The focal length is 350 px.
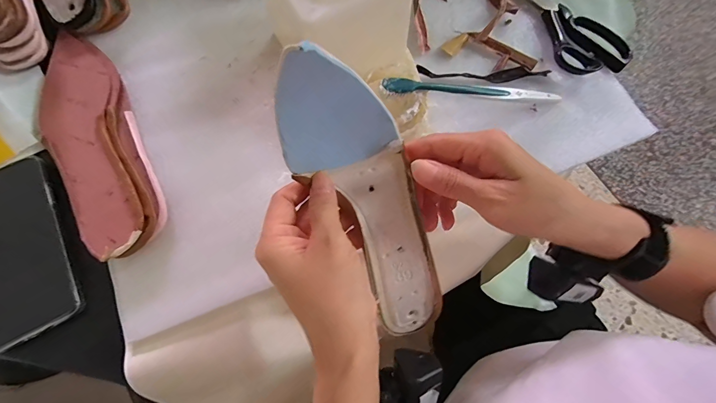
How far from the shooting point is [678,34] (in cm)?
120.9

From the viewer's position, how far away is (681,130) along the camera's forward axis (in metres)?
1.097

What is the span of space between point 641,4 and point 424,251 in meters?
1.576

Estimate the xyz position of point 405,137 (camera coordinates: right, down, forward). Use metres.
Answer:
(0.042, -0.056, 0.301)

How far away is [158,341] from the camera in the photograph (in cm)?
28.2

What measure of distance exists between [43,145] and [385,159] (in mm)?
346

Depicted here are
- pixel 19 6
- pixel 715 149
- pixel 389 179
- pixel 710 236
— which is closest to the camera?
pixel 389 179

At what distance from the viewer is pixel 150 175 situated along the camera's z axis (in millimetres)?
318

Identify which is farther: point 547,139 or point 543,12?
point 543,12

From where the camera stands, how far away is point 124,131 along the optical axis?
33.5 centimetres

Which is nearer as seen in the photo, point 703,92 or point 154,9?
point 154,9

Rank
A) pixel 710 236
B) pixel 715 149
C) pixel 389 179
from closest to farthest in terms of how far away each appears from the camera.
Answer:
1. pixel 389 179
2. pixel 710 236
3. pixel 715 149

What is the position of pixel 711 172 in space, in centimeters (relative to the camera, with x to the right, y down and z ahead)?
(105.0, -8.7, 102.9)

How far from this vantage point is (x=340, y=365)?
194mm

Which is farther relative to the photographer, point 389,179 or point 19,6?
point 19,6

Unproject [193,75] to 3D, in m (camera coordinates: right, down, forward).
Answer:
(-0.174, -0.134, 0.368)

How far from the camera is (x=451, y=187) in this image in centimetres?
22.3

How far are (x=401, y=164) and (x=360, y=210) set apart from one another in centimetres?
4.4

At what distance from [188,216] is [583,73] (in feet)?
1.336

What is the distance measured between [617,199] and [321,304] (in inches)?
46.50

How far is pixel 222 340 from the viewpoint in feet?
0.935

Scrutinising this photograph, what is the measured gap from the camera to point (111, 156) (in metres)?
0.325

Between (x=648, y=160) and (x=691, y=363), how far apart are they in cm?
115.8
